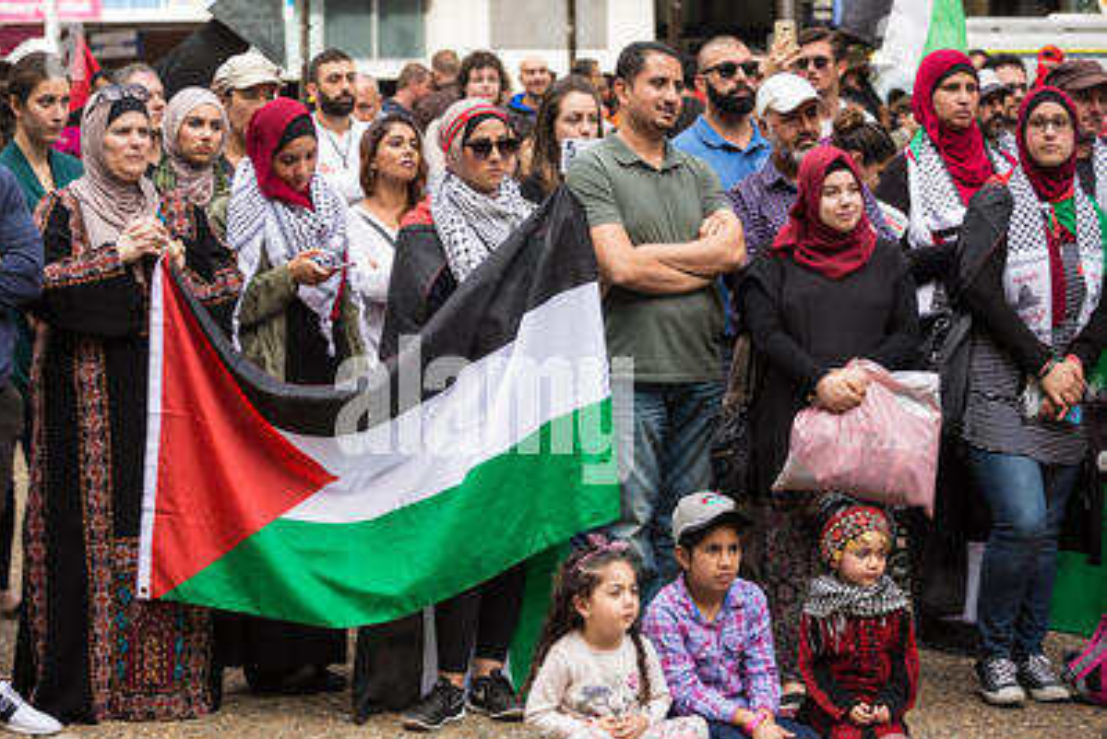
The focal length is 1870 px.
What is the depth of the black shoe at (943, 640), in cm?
738.7
